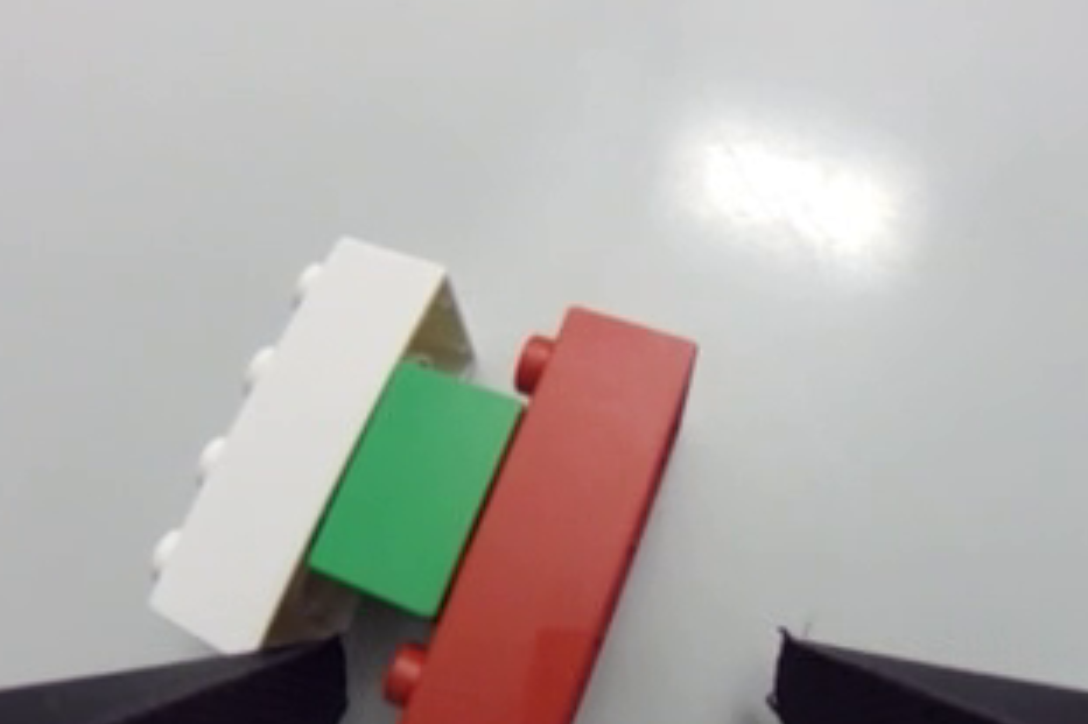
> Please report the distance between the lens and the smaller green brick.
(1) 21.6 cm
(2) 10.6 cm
2
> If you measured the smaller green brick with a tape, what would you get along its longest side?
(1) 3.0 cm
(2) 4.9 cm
1
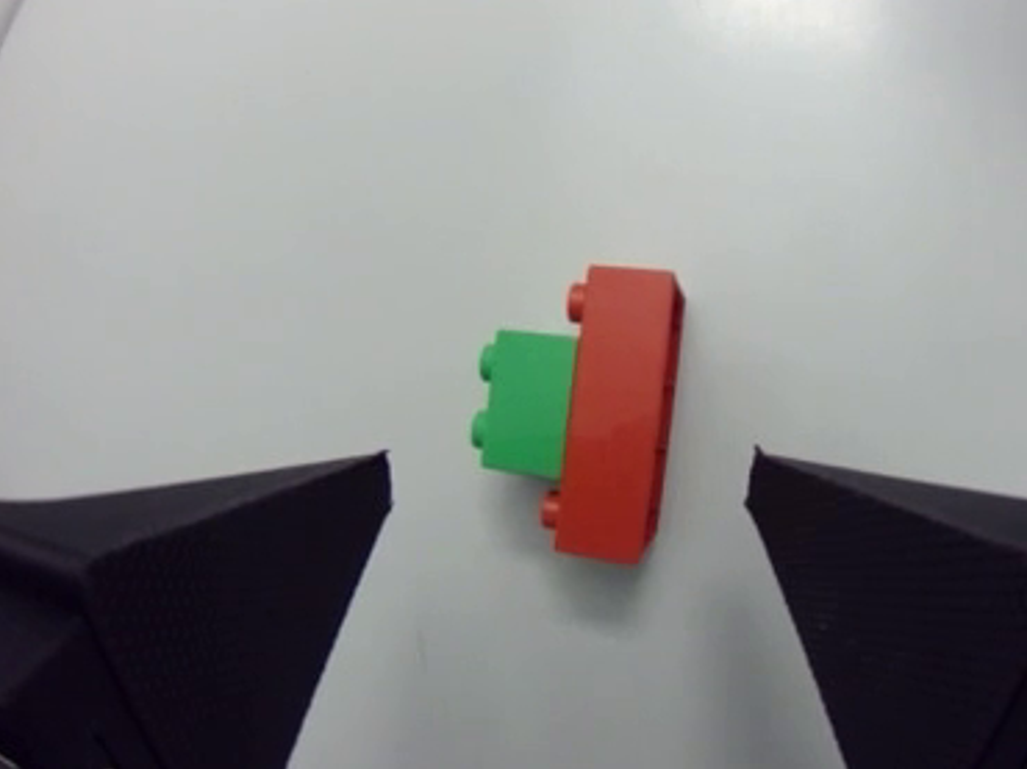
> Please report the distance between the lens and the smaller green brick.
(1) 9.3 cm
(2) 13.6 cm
2
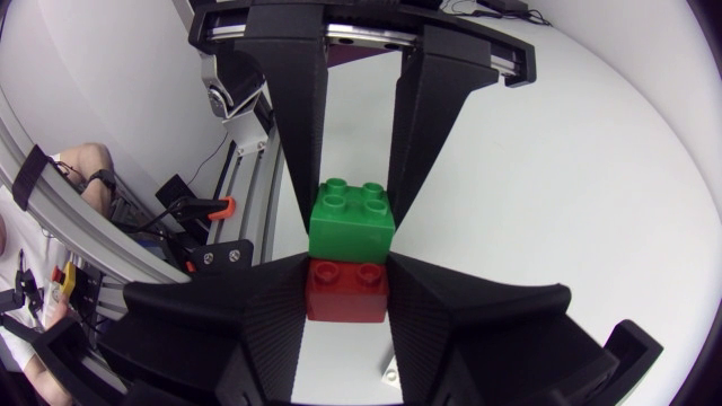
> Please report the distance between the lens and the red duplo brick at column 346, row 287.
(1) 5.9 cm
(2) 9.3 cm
2
